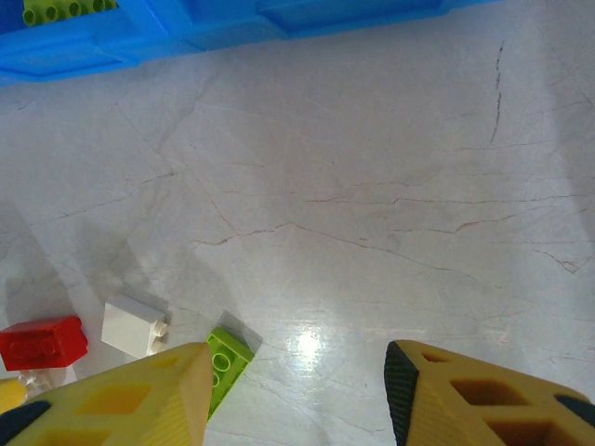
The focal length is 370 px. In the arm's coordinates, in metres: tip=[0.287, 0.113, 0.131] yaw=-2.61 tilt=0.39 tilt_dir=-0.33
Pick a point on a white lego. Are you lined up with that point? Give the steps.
White lego: pixel (135, 327)
Where the gripper would land: (353, 251)
Offset right in the image ≈ -0.144 m
Offset up in the image ≈ -0.058 m
Image right, in the arm's axes = (cos(yaw), sin(yaw)) = (cos(-2.61), sin(-2.61)) = (-0.862, -0.507)
Image up, in the arm's axes = (-sin(yaw), cos(yaw)) = (0.507, -0.862)
Move = offset right × image right + offset up × image up = -0.144 × (-0.862, -0.507) + (-0.058) × (0.507, -0.862) = (0.095, 0.123) m
Target = tip + move = (0.287, 0.113) + (0.095, 0.123) = (0.382, 0.236) m
Length of the move = √(0.095² + 0.123²) = 0.155 m
Lined up (within 0.02 m)? 0.155 ≥ 0.02, so no
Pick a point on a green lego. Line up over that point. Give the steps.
Green lego: pixel (232, 357)
Where the gripper would land: (353, 251)
Offset right in the image ≈ -0.076 m
Offset up in the image ≈ -0.072 m
Image right, in the arm's axes = (cos(yaw), sin(yaw)) = (cos(-2.61), sin(-2.61)) = (-0.862, -0.507)
Image up, in the arm's axes = (-sin(yaw), cos(yaw)) = (0.507, -0.862)
Move = offset right × image right + offset up × image up = -0.076 × (-0.862, -0.507) + (-0.072) × (0.507, -0.862) = (0.029, 0.101) m
Target = tip + move = (0.287, 0.113) + (0.029, 0.101) = (0.316, 0.214) m
Length of the move = √(0.029² + 0.101²) = 0.105 m
Lined up to begin with (within 0.02 m)? 0.105 ≥ 0.02, so no
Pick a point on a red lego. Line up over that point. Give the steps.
Red lego: pixel (48, 343)
Where the gripper would land: (353, 251)
Offset right in the image ≈ -0.216 m
Offset up in the image ≈ -0.075 m
Image right, in the arm's axes = (cos(yaw), sin(yaw)) = (cos(-2.61), sin(-2.61)) = (-0.862, -0.507)
Image up, in the arm's axes = (-sin(yaw), cos(yaw)) = (0.507, -0.862)
Move = offset right × image right + offset up × image up = -0.216 × (-0.862, -0.507) + (-0.075) × (0.507, -0.862) = (0.148, 0.174) m
Target = tip + move = (0.287, 0.113) + (0.148, 0.174) = (0.435, 0.287) m
Length of the move = √(0.148² + 0.174²) = 0.228 m
Lined up to begin with (within 0.02 m)? 0.228 ≥ 0.02, so no
